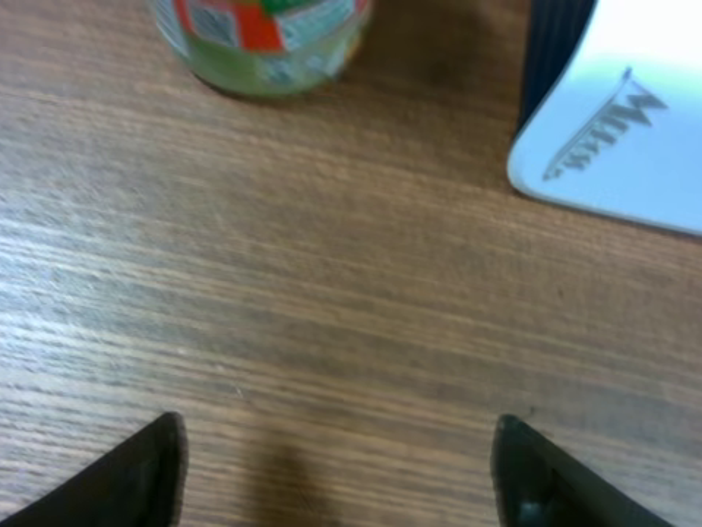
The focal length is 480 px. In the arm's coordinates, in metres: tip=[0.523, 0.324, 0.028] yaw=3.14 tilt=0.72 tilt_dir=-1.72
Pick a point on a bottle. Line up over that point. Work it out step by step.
Bottle: pixel (263, 49)
Spot straight below the gripper: (323, 427)
Offset right in the picture ≈ -0.019 m
Offset up in the picture ≈ 0.092 m
Picture right, in the arm's axes = (cos(yaw), sin(yaw)) = (cos(3.14), sin(3.14)) = (-1.000, 0.002)
Picture up, in the arm's axes = (-sin(yaw), cos(yaw)) = (-0.002, -1.000)
Move = offset right · picture right + offset up · picture up = -0.019 · (-1.000, 0.002) + 0.092 · (-0.002, -1.000) = (0.019, -0.092) m
Goal = tip + move = (0.523, 0.324) + (0.019, -0.092) = (0.542, 0.232) m
Distance to move = √(0.019² + (-0.092)²) = 0.094 m
Lined up to begin with (within 0.02 m)? 0.094 ≥ 0.02, so no
